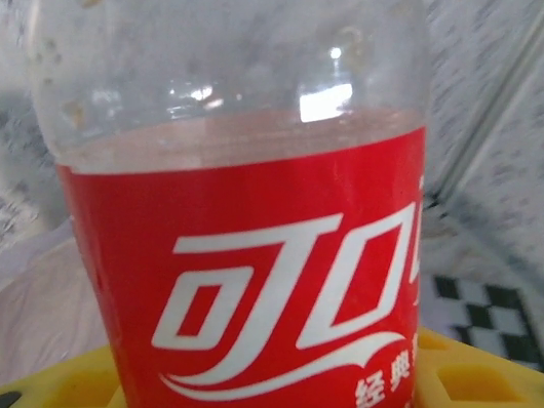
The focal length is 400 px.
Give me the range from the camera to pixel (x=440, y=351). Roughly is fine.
Looks like 7 cm.

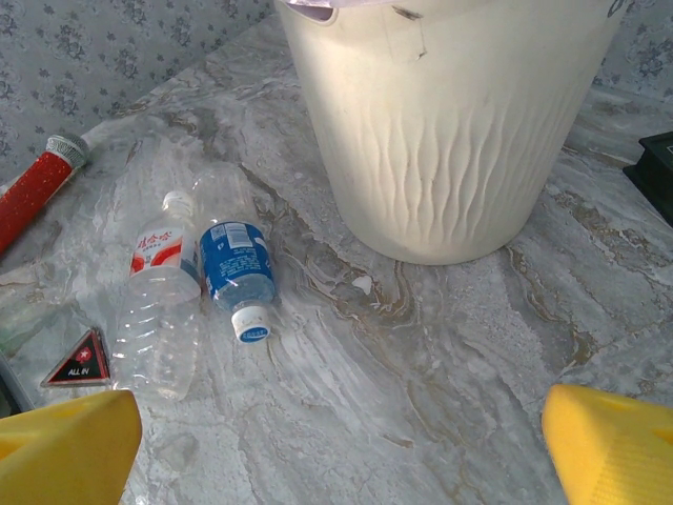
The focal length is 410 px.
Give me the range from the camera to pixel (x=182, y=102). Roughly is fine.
Looks like 65 cm.

